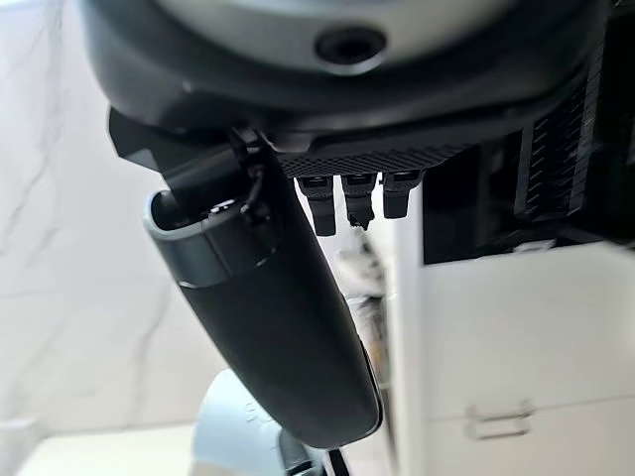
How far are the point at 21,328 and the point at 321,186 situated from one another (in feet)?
4.61

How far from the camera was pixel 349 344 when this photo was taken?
0.264 ft

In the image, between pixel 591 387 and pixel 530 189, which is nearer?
pixel 530 189

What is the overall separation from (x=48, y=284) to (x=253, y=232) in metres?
1.27

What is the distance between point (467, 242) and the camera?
1.648 feet

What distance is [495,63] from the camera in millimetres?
44

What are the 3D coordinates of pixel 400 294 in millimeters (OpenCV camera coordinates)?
(139, 78, 501)

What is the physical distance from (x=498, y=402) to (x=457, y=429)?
111 mm

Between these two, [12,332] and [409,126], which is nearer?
[409,126]

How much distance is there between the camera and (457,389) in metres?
0.63

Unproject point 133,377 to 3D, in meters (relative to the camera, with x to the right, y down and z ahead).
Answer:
(-0.681, 0.482, 1.110)

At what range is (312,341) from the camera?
0.07m

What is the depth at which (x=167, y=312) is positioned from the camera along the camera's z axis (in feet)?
3.31

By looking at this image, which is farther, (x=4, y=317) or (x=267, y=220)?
(x=4, y=317)

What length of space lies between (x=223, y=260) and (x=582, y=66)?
0.07m

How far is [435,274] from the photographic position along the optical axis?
0.52 metres

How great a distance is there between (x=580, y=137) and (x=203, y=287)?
24.50 inches

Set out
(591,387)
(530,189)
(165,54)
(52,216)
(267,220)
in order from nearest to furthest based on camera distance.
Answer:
(165,54) → (267,220) → (530,189) → (591,387) → (52,216)

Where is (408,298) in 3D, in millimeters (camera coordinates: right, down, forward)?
(156, 89, 514)

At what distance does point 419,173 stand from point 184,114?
0.338 feet

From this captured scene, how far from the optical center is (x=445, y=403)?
0.64 m

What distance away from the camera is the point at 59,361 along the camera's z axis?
108.7 cm

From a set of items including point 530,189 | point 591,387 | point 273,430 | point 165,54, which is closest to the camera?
point 165,54
